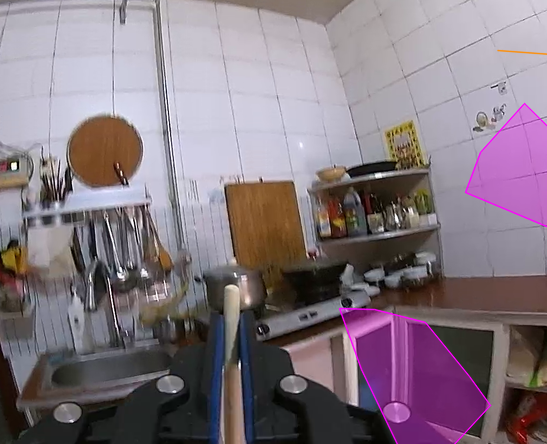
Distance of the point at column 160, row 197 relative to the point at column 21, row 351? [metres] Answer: 1.01
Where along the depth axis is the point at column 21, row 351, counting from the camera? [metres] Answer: 1.10
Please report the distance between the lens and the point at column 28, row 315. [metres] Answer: 1.06
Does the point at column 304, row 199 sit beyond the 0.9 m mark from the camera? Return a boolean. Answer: true
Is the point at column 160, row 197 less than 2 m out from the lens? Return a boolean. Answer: true
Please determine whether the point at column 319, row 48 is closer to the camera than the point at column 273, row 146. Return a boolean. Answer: false
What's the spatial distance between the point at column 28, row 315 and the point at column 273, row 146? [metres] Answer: 1.55
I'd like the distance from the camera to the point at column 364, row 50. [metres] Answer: 2.10
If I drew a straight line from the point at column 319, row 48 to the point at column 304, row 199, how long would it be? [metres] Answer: 1.22
